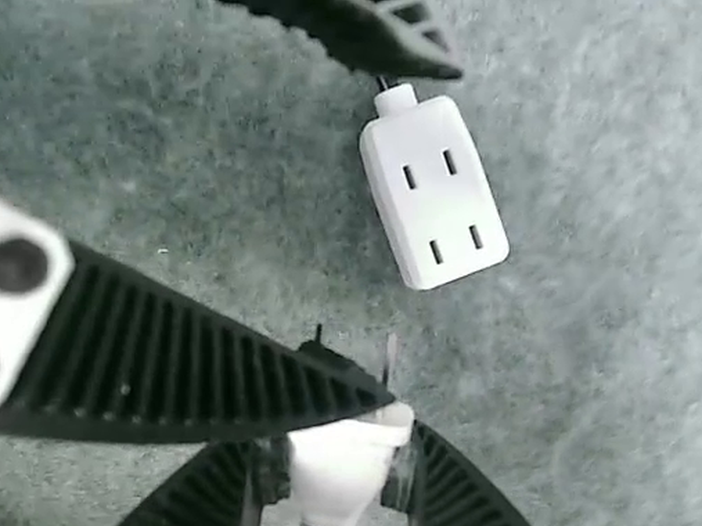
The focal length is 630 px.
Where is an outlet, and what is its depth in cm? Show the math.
Position in the image: (434, 193)
Edge pixels: (393, 87), (462, 276)
Apparent span = √((462 - 393)² + (276 - 87)²) = 201 px
Physical span ≈ 6.1 cm
Distance from the camera = focal length · physical span / apparent span = 630 · 6.1 / 201 = 19.1 cm
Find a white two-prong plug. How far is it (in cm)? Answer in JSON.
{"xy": [334, 469], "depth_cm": 12.2}
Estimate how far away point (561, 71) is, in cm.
20.3
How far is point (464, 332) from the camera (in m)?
0.215
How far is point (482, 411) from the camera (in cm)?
22.2
